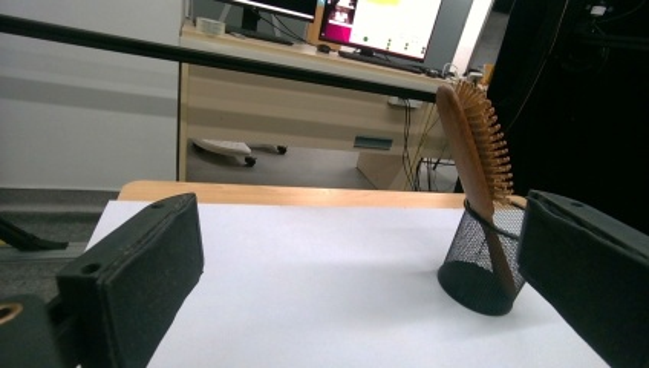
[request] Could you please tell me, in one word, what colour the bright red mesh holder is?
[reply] Black
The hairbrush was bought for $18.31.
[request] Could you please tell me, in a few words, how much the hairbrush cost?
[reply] It cost $18.31.
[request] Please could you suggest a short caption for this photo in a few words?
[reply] Hairbrush in a mesh holder
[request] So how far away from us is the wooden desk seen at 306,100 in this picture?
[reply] About 58.2 inches.
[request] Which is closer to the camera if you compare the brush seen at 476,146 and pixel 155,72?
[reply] The brush seen at 476,146.
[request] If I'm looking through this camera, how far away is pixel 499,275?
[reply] About 12.7 inches.
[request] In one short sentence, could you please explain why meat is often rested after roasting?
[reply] Resting helps the meat keep its juices when it is cut.
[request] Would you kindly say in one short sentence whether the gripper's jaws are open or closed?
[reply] The gripper's jaws are open.
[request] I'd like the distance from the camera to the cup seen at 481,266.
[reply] About 12.9 inches.
